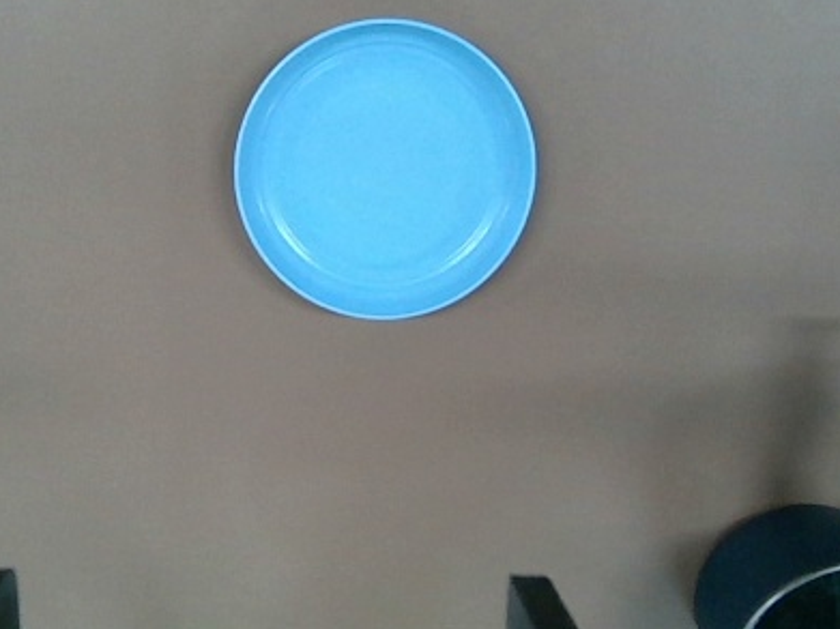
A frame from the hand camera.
I'm curious how wide the blue plate is.
=> Roughly 0.20 meters.
